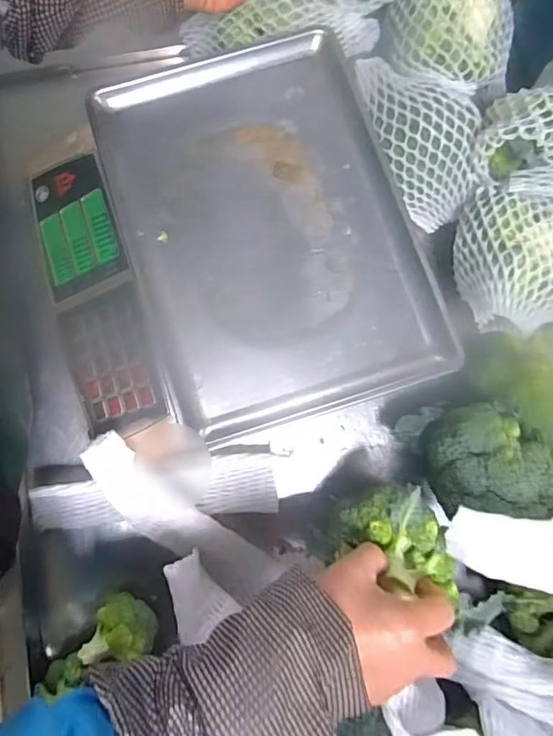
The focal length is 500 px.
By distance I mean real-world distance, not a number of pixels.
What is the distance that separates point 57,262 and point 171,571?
309 mm

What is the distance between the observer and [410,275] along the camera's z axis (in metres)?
0.449

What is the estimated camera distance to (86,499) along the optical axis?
479mm

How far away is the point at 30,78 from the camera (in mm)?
497

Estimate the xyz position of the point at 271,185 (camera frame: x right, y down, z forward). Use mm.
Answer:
(-7, -170, 440)

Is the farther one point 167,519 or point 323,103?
point 167,519

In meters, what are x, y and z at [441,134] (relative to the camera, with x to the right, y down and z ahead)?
(0.149, -0.223, 0.464)

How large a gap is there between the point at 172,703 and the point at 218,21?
0.569m

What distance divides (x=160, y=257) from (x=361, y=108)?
9.10 inches

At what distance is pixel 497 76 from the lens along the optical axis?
0.526 m

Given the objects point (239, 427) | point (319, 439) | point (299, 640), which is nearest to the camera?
point (299, 640)

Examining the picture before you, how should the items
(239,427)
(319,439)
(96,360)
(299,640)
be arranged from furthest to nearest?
(319,439), (96,360), (239,427), (299,640)

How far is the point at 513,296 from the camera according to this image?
1.569 feet

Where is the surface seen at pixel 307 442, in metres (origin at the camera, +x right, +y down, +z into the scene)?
(0.025, 0.069, 0.548)

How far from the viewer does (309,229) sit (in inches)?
17.43

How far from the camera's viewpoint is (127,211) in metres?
0.412

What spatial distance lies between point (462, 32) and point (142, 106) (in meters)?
0.325

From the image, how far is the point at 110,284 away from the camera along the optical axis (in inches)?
17.99

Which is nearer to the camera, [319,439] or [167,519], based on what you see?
[167,519]

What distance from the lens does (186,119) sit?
0.427 meters

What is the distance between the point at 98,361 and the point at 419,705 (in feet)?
1.233

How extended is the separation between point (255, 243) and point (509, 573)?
331mm

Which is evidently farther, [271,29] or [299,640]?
[271,29]
